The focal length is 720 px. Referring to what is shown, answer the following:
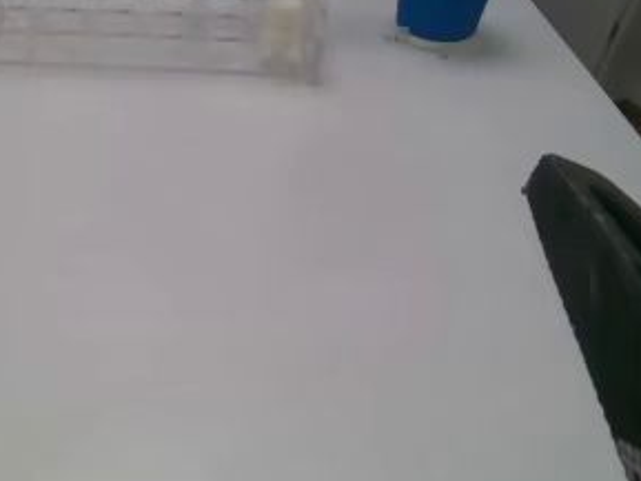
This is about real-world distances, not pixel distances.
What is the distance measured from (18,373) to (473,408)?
188 mm

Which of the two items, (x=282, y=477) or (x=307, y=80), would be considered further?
(x=307, y=80)

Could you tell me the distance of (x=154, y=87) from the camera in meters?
0.455

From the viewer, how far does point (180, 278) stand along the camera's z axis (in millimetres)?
338

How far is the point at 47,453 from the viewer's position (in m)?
0.264

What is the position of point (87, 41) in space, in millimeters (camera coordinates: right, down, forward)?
(-154, -132, 453)

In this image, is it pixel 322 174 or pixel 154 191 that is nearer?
pixel 154 191

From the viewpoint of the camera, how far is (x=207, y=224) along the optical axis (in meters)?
0.368

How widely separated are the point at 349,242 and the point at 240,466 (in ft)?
0.451

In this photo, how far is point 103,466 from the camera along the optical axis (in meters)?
0.264

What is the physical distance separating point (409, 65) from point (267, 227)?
20.6cm

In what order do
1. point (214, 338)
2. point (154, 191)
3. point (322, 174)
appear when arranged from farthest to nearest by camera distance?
point (322, 174) > point (154, 191) > point (214, 338)

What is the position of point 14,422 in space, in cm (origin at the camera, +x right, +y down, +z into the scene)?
(-12.0, 7.2, 27.0)

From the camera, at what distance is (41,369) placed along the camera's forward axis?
0.289 metres

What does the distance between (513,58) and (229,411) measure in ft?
1.209

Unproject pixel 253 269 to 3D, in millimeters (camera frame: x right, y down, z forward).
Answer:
(-33, 14, 350)

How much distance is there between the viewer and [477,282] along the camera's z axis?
0.366m

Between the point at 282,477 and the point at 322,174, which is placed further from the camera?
the point at 322,174

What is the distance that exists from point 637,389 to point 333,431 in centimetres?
20.3

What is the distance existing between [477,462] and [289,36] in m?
0.292

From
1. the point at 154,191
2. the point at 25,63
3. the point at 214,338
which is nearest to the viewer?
the point at 214,338

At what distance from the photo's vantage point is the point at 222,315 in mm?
326

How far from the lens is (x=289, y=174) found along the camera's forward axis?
0.410 meters
